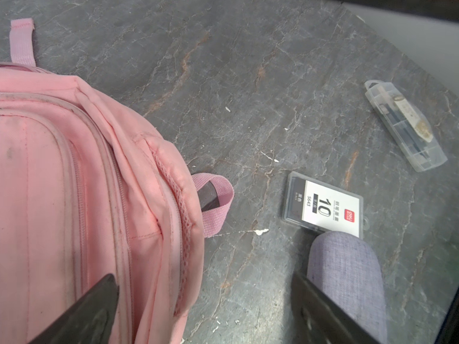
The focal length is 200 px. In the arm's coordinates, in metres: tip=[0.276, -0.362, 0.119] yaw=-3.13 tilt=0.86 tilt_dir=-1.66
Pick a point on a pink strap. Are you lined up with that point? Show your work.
Pink strap: at (21, 26)
Where the gripper would land if lowered vertically: (193, 274)
Offset right in the image ≈ -0.234 m
Offset up in the image ≈ 0.283 m
Image right, in the arm's axes = (cos(yaw), sin(yaw)) = (cos(-3.13), sin(-3.13)) = (-1.000, -0.012)
Image up, in the arm's axes = (-sin(yaw), cos(yaw)) = (0.012, -1.000)
Move = offset right × image right + offset up × image up = -0.234 × (-1.000, -0.012) + 0.283 × (0.012, -1.000) = (0.237, -0.280) m
New position = tip + move = (0.276, -0.362) + (0.237, -0.280) = (0.513, -0.642) m
Distance to move = √(0.237² + (-0.280)²) = 0.367 m
Lined up (within 0.02 m)? 0.367 ≥ 0.02, so no
